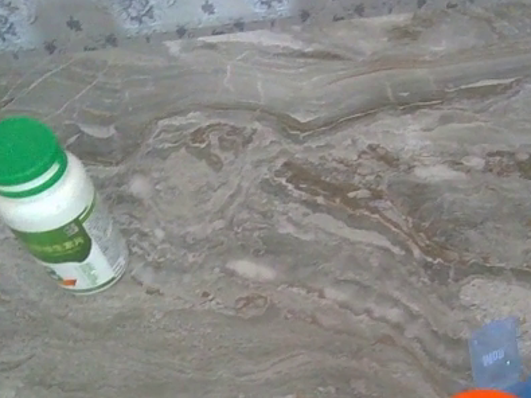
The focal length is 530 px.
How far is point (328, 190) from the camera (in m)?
0.383
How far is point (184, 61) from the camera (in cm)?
45.4
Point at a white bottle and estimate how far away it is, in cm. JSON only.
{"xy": [46, 207], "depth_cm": 26.4}
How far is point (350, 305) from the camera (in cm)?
33.5
